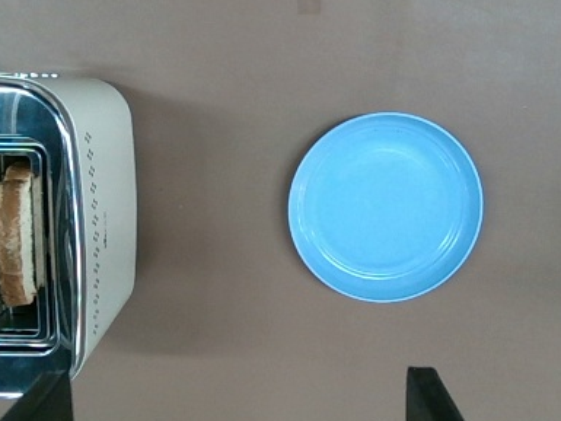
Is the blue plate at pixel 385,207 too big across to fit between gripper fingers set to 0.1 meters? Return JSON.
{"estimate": true}
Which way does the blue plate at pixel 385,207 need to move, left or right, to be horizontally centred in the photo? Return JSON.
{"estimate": "left"}
